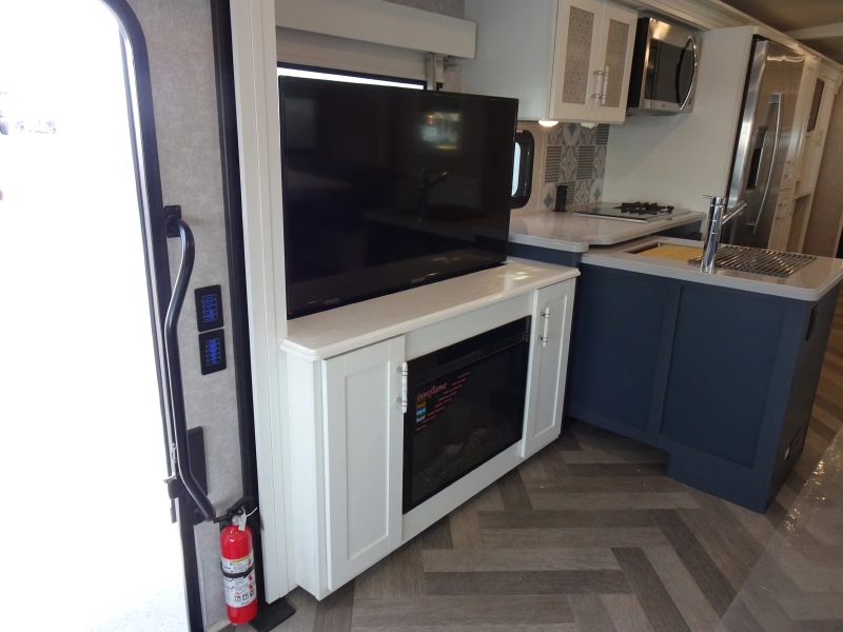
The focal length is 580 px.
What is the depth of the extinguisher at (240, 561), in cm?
155.0
